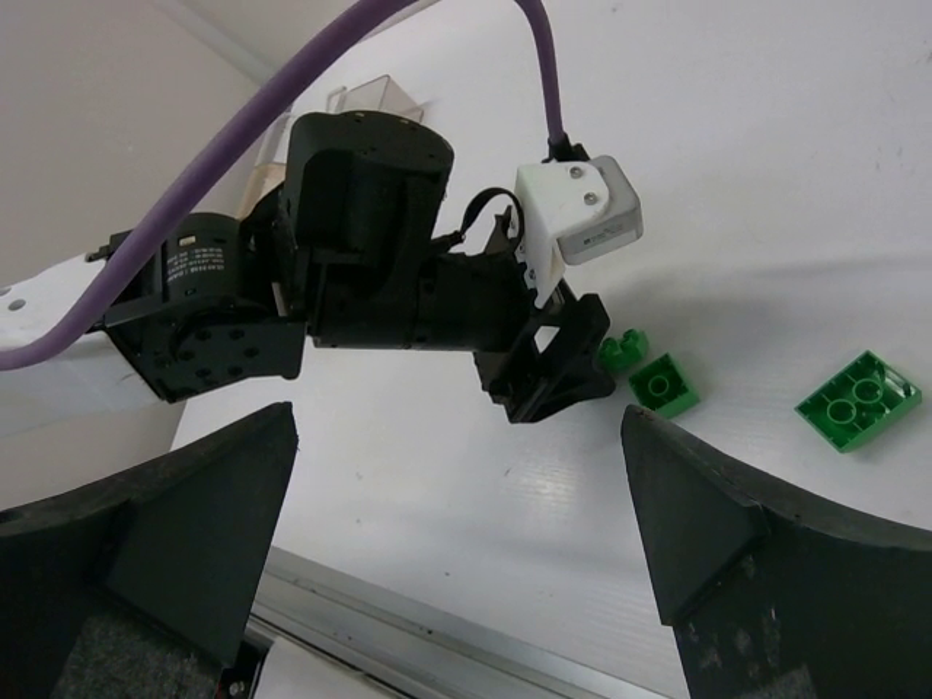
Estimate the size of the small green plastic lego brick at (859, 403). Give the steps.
True size ≈ 4.7 cm
Opposite edges: (821, 434), (897, 373)
Size in pixels = sqrt((897 - 821)^2 + (434 - 373)^2) = 97 px
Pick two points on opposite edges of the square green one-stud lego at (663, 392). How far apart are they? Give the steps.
True size ≈ 3.7 cm
Opposite edges: (646, 365), (678, 414)
Size in pixels = sqrt((678 - 646)^2 + (414 - 365)^2) = 59 px
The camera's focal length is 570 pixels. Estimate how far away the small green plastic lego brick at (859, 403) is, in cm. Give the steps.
Distance from the camera = focal length * true size / size in pixels = 570 * 4.7 / 97 = 27.6 cm
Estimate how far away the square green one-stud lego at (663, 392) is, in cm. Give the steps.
Distance from the camera = focal length * true size / size in pixels = 570 * 3.7 / 59 = 35.7 cm
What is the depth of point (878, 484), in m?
0.288
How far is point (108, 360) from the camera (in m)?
0.238
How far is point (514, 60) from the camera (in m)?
0.600
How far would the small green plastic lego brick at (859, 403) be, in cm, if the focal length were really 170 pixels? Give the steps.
Distance from the camera = focal length * true size / size in pixels = 170 * 4.7 / 97 = 8.2 cm
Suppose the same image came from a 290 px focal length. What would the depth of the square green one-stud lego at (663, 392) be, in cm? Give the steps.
Distance from the camera = focal length * true size / size in pixels = 290 * 3.7 / 59 = 18.2 cm
